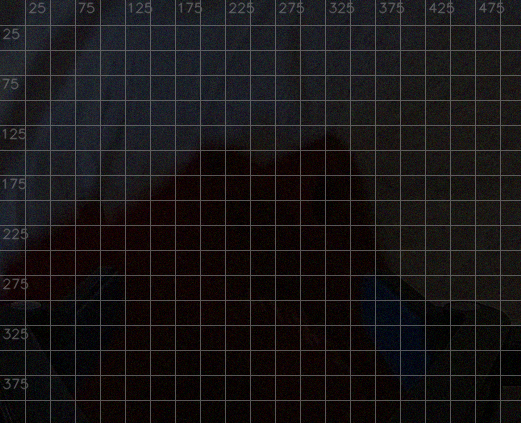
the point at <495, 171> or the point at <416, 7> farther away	the point at <416, 7>
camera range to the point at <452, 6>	0.232 m
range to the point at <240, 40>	0.290 m
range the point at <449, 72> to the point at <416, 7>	0.038 m
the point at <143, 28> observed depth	0.336 m
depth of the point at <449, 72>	0.226 m
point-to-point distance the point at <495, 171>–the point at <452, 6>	0.078 m
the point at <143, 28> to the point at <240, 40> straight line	0.081 m
